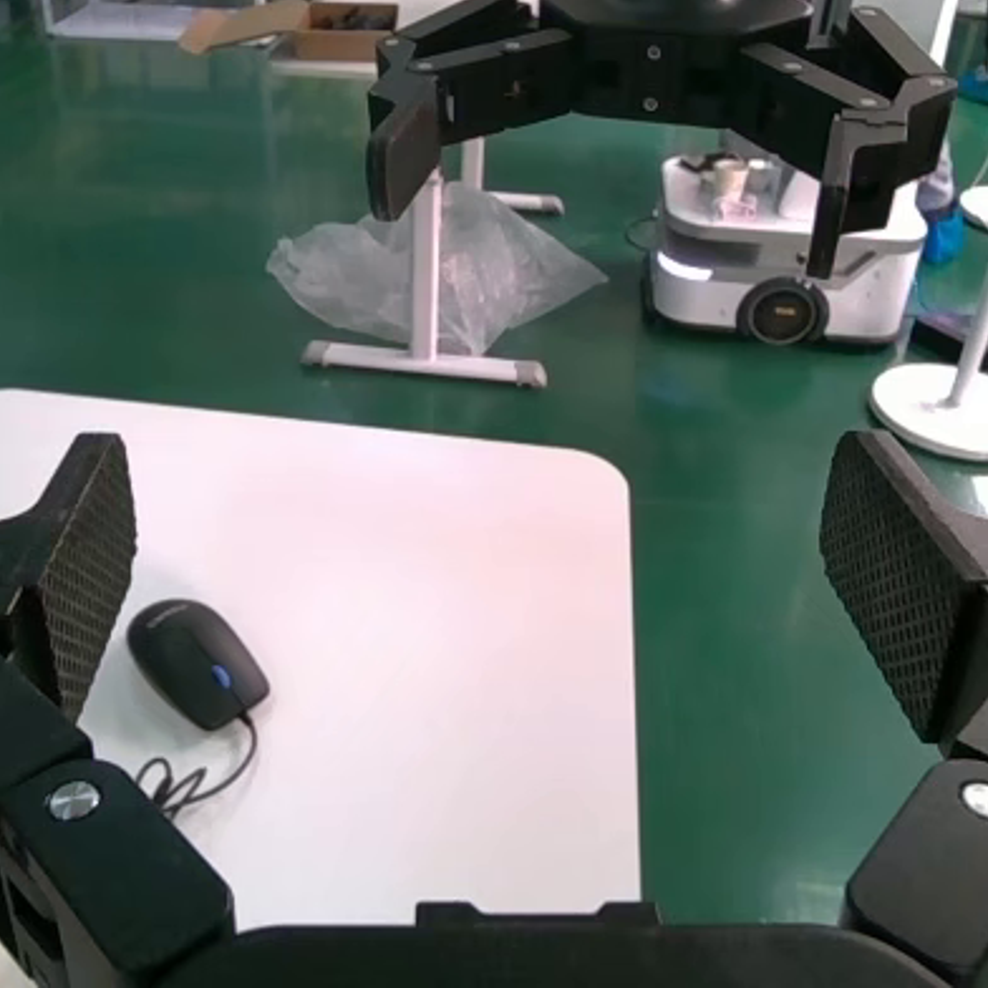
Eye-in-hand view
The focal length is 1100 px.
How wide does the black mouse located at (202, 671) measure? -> It measures about 52 mm.
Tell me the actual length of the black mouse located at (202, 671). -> I'd say 79 mm.
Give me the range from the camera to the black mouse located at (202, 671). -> 611 mm from the camera.
